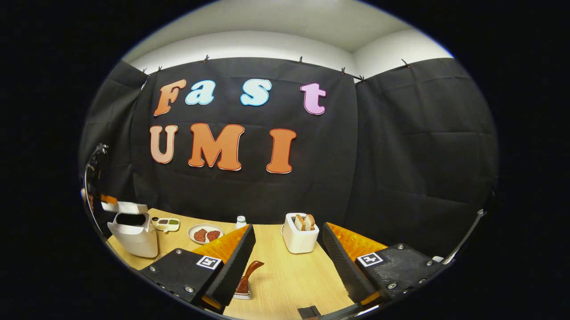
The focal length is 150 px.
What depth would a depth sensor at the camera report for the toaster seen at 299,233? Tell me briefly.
Close to 49.5 cm.

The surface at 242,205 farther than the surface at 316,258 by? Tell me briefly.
37.3 cm behind.

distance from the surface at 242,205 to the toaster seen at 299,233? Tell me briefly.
approx 49.5 cm

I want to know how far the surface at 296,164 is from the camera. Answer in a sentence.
I'd say 88.4 cm.

